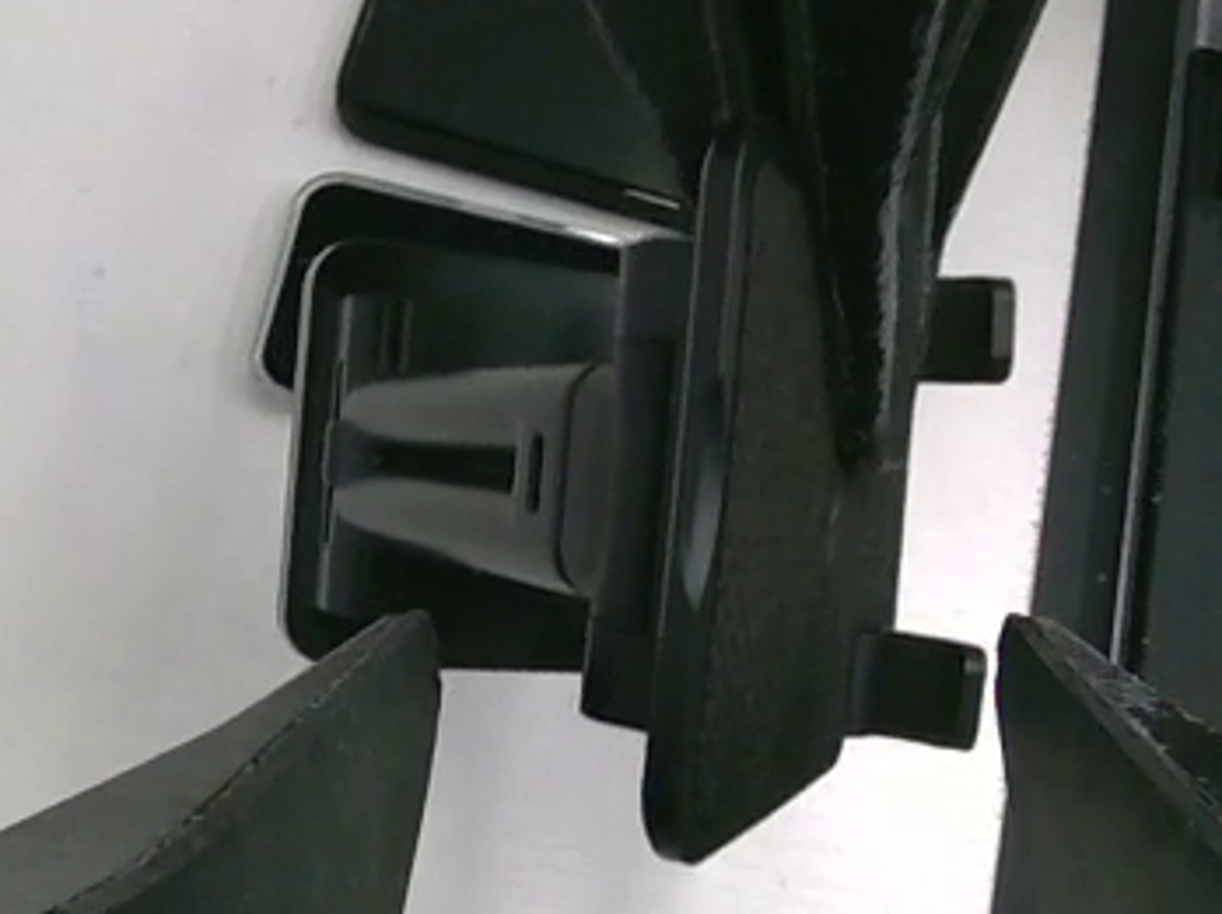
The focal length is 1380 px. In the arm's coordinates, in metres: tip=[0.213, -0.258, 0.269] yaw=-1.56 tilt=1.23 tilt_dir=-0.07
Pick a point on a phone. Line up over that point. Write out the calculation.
Phone: at (477, 68)
Going straight down, the gripper lands at: (713, 649)
Gap right in the image ≈ -0.029 m
Gap up in the image ≈ 0.237 m
Image right, in the arm's axes = (cos(yaw), sin(yaw)) = (cos(-1.56), sin(-1.56)) = (0.011, -1.000)
Image up, in the arm's axes = (-sin(yaw), cos(yaw)) = (1.000, 0.011)
Move = gap right × image right + gap up × image up = -0.029 × (0.011, -1.000) + 0.237 × (1.000, 0.011) = (0.237, 0.032) m
Target = tip + move = (0.213, -0.258) + (0.237, 0.032) = (0.450, -0.226) m
Length of the move = √(0.237² + 0.032²) = 0.239 m
Lined up to begin with (within 0.02 m)? 0.239 ≥ 0.02, so no
